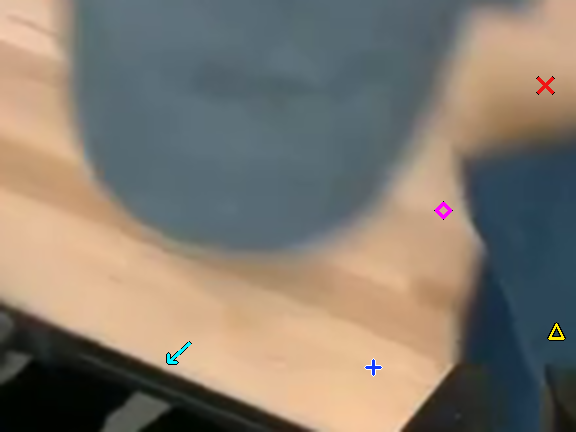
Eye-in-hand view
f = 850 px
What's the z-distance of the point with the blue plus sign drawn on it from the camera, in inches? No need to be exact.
16
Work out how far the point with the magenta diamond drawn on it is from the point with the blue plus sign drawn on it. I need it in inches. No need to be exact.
4
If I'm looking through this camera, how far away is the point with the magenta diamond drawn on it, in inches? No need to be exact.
15
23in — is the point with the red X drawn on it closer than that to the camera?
Yep
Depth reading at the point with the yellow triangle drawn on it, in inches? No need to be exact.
14
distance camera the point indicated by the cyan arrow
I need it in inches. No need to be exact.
18
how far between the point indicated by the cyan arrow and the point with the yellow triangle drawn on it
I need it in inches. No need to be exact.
8
